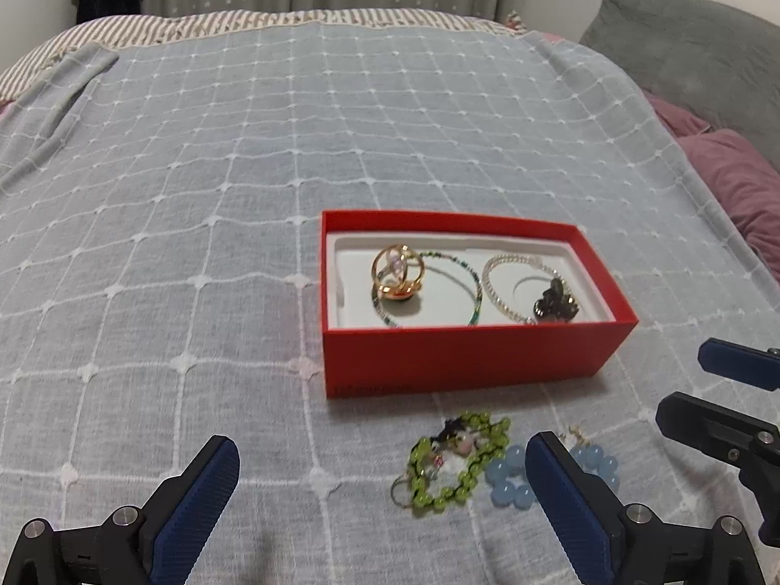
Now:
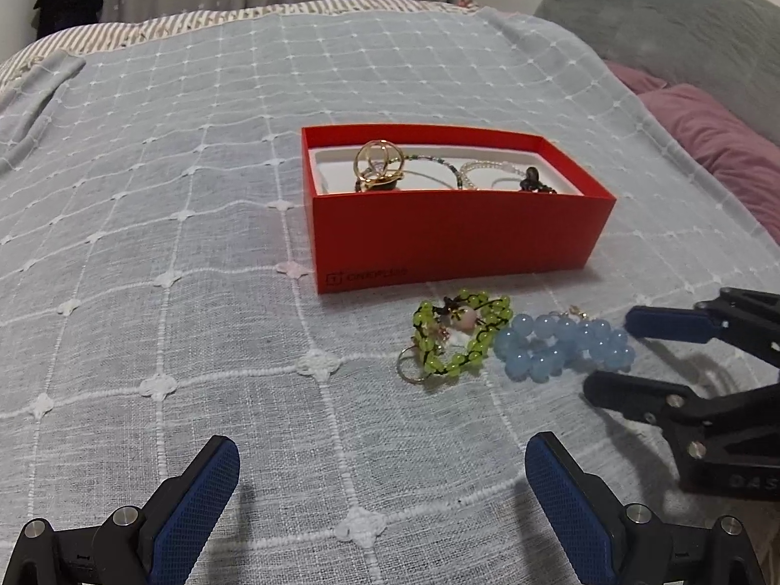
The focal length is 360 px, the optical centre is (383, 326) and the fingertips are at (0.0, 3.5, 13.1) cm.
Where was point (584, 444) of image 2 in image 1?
[547, 572]
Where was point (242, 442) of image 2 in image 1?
[249, 544]
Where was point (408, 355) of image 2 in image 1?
[402, 479]
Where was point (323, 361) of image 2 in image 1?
[325, 480]
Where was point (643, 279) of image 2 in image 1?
[650, 388]
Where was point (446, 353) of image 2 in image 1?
[438, 479]
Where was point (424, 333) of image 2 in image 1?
[418, 472]
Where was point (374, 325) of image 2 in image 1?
[376, 442]
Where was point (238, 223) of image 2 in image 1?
[254, 303]
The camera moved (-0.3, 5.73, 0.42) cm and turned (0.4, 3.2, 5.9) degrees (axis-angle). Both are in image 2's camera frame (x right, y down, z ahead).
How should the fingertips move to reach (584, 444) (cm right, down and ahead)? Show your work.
Same point in image 1: (547, 572)
Lens distortion: too large to triangulate
Depth by eye: about 12.2 cm
Right of the camera: about 8.0 cm
Down from the camera: about 4.7 cm
Offset = (right, down, depth) - fingertips = (8.0, 4.7, 12.2) - (0.0, 3.5, 13.1) = (8.0, 1.2, -0.9) cm
Is that point where the fingertips would close? no
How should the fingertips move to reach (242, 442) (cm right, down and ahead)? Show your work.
Same point in image 1: (249, 544)
Lens distortion: too large to triangulate
Depth by eye: about 11.1 cm
Right of the camera: about -4.8 cm
Down from the camera: about 3.9 cm
Offset = (right, down, depth) - fingertips = (-4.8, 3.9, 11.1) - (0.0, 3.5, 13.1) = (-4.8, 0.4, -2.0) cm
Is that point where the fingertips would close? maybe
